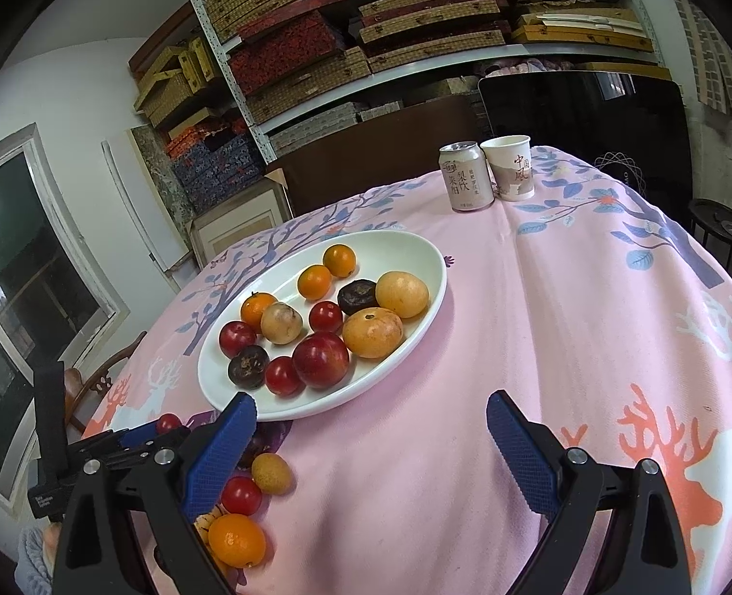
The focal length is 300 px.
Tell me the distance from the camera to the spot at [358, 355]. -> 8.4in
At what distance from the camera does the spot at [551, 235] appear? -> 10.3in
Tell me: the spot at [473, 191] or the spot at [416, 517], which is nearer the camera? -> the spot at [416, 517]
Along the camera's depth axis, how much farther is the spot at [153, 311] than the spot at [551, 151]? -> 29.3in
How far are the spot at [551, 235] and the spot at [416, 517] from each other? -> 11.0in
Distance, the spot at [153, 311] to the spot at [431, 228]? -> 55.4in
